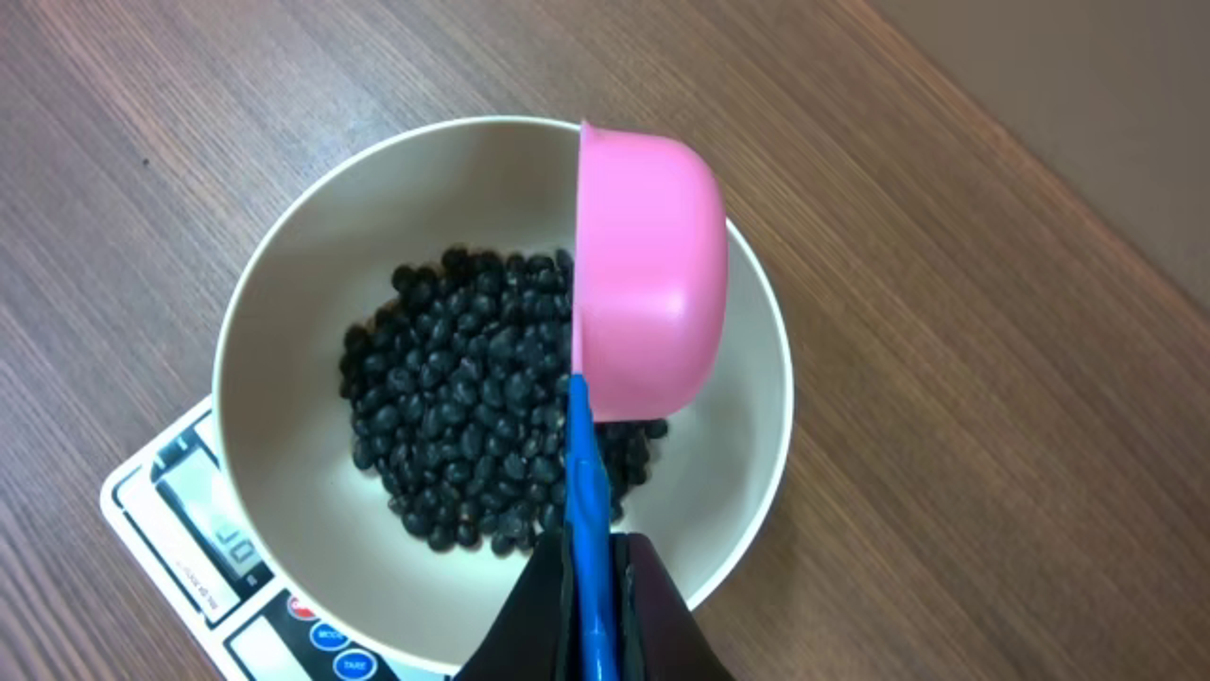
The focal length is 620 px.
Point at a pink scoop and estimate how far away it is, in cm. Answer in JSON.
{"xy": [649, 201], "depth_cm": 12.2}
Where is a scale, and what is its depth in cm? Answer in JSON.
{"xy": [267, 640], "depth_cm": 22.4}
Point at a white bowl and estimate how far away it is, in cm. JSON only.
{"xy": [467, 180], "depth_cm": 21.7}
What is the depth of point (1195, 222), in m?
0.33
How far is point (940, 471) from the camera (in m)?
0.30
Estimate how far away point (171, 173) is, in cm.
28.8
